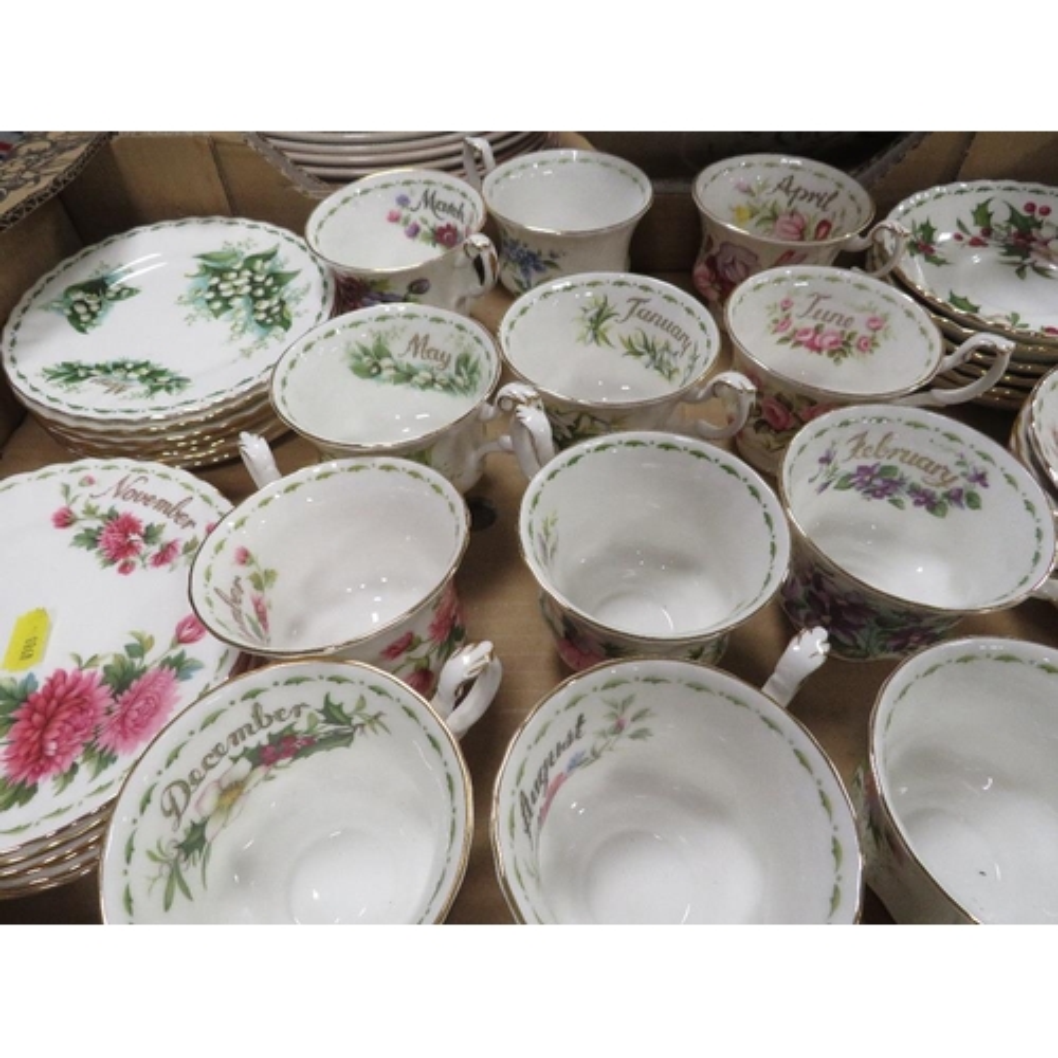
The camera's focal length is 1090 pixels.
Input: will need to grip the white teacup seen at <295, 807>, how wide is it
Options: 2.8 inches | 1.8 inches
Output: 2.8 inches
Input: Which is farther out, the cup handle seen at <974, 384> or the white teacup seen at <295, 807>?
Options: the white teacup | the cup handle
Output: the cup handle
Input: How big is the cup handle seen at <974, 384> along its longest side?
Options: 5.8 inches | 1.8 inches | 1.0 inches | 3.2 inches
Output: 1.8 inches
